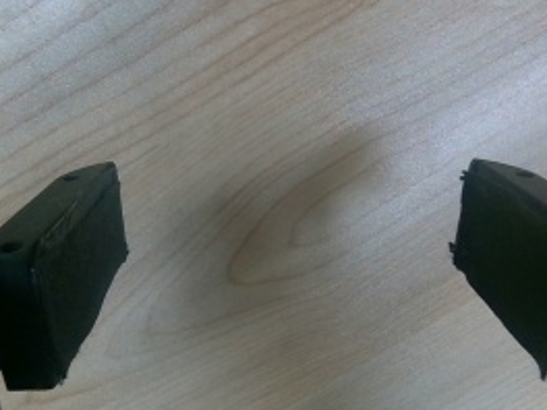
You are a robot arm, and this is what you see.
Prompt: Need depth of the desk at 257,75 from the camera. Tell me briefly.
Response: Roughly 4.8 inches.

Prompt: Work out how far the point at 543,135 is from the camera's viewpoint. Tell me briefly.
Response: Estimated at 5.1 inches.

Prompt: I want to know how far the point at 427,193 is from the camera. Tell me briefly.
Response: 5.2 inches, roughly.

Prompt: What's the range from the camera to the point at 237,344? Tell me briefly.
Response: Depth: 5.5 inches.

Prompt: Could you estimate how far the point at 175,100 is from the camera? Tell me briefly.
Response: The camera is 4.8 inches from the point at 175,100.

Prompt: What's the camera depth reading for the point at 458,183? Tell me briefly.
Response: 5.2 inches or so.

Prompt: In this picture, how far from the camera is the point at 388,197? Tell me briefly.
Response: Its depth is about 5.2 inches.

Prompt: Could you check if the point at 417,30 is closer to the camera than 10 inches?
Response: Yes

